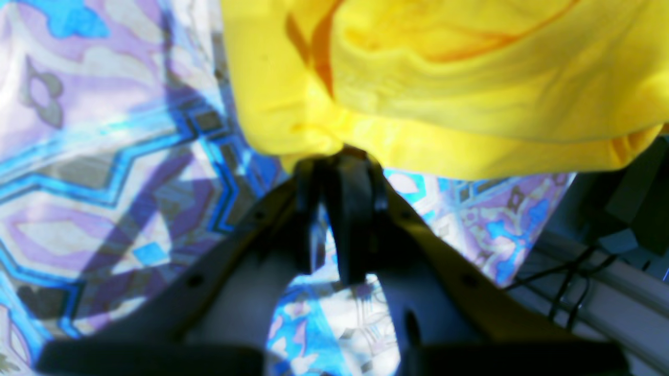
[INFO] camera range to the spot at pixel column 145, row 67: 72 mm.
[INFO] camera depth of the spot at pixel column 159, row 246: 89 mm.
[INFO] depth reading for the spot at pixel column 80, row 234: 79 mm.
[INFO] point-to-point distance the spot at pixel column 145, row 67–the spot at pixel column 86, row 275: 64 mm.
[INFO] the spot at pixel column 102, row 142 camera depth: 74 mm.
[INFO] the spot at pixel column 86, row 275 camera depth: 83 mm.
[INFO] d(the spot at pixel column 80, row 234, the spot at pixel column 561, row 307): 270 mm.
